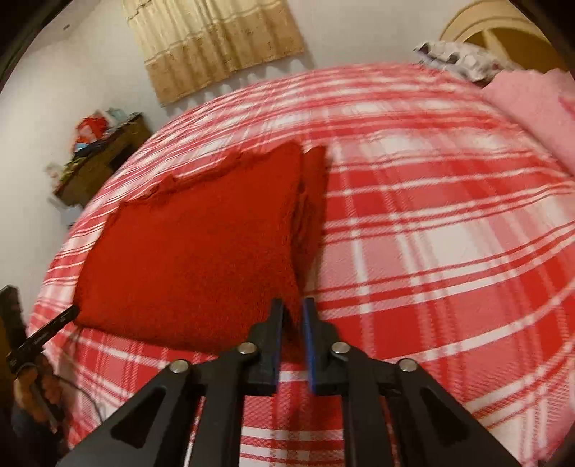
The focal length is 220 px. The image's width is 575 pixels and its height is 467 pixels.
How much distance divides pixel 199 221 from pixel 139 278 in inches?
3.40

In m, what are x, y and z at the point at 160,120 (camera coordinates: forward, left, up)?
(1.740, 1.352, 1.313)

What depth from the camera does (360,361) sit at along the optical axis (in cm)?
6.8

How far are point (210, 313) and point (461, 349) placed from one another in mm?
160

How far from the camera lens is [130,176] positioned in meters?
0.496

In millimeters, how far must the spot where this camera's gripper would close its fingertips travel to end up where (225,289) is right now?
49

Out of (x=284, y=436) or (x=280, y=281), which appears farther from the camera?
(x=280, y=281)

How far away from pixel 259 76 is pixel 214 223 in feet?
6.597

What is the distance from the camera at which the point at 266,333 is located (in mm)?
87

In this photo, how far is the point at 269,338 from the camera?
8.4 centimetres

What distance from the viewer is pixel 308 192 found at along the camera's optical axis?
0.193m

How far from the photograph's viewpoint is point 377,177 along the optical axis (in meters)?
0.206

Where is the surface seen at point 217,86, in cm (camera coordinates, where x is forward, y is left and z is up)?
(157.0, 66.7, 147.5)

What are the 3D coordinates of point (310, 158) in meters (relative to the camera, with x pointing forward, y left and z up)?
(0.232, -0.022, 0.098)

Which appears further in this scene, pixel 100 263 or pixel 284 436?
pixel 100 263

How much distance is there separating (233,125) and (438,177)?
464 millimetres

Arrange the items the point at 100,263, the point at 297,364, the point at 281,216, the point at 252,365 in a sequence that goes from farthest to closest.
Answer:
the point at 100,263
the point at 281,216
the point at 297,364
the point at 252,365

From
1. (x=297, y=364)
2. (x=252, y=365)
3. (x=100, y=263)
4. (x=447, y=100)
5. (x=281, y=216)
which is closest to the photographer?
(x=252, y=365)

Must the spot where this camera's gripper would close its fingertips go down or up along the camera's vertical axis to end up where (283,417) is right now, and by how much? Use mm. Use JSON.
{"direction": "down", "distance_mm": 56}

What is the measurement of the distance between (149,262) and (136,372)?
111 mm

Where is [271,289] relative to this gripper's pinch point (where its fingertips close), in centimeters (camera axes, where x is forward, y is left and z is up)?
(0.7, 1.2, 1.0)

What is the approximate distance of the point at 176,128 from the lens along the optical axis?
0.750 m

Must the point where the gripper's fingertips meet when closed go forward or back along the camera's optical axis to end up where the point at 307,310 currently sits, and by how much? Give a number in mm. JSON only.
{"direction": "back", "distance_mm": 27}

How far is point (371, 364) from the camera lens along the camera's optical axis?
66 millimetres

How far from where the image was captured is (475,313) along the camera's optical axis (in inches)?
3.88

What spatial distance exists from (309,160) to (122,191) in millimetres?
499

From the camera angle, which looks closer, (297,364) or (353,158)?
(297,364)
